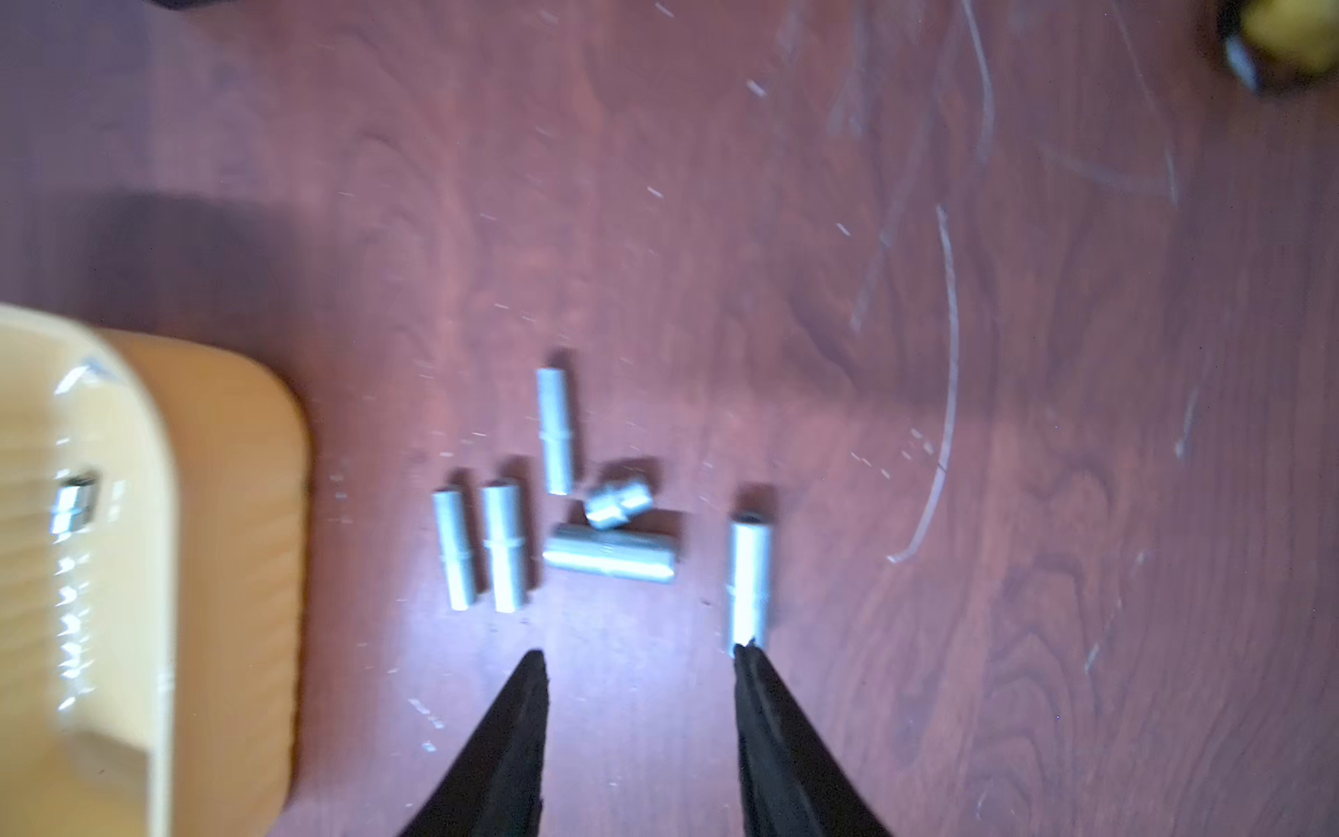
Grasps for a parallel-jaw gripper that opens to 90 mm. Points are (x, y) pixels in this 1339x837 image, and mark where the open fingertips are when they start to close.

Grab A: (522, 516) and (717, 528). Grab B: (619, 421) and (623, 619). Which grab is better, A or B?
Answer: B

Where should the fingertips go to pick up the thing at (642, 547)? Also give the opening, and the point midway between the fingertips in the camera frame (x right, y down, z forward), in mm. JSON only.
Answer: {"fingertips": [[615, 444], [616, 596]], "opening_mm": 56, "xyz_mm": [-14, 39, 181]}

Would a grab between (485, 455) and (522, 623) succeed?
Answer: Yes

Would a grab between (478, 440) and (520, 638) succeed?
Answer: Yes

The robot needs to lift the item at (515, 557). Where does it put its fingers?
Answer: [[501, 460], [524, 617]]

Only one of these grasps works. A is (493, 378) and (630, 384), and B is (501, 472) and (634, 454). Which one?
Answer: A

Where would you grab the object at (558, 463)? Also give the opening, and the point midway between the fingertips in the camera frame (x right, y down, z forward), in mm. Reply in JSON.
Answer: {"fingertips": [[522, 434], [601, 428]], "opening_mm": 33, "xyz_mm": [-35, 7, 183]}

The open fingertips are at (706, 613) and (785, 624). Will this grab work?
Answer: Yes

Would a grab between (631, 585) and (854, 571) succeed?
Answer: No

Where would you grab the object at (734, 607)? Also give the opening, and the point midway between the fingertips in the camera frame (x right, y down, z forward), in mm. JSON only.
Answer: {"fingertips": [[699, 573], [799, 585]], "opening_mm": 36, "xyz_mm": [36, 57, 173]}

